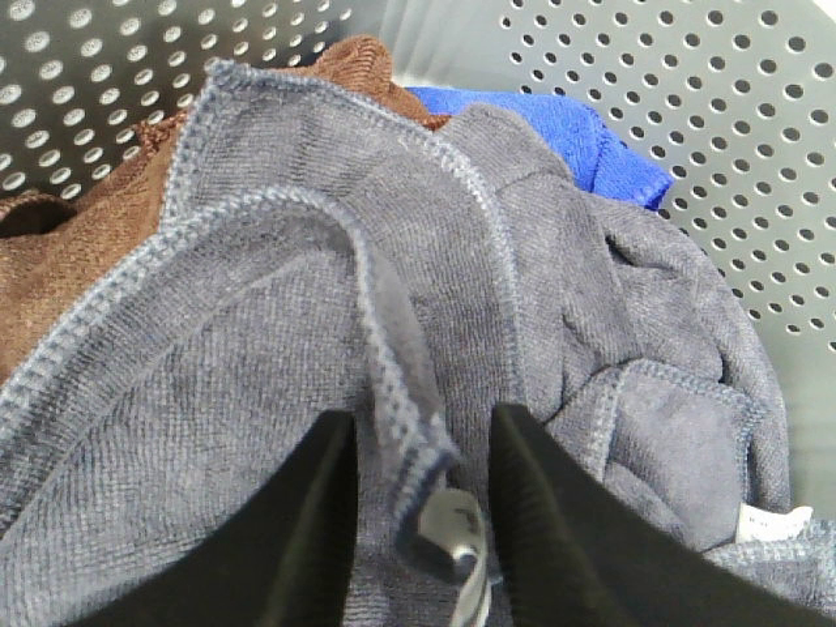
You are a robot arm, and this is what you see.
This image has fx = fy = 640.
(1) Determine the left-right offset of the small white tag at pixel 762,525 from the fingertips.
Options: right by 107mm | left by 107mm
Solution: right by 107mm
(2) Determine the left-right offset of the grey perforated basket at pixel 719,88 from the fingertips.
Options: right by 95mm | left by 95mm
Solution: right by 95mm
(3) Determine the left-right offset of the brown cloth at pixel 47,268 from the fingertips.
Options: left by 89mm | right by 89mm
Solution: left by 89mm
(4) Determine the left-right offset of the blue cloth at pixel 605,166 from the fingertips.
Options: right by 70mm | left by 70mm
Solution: right by 70mm
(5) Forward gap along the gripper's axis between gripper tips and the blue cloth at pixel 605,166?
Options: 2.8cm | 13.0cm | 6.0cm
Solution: 13.0cm
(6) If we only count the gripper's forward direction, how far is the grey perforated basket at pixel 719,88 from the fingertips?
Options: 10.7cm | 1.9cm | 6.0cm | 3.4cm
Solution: 10.7cm
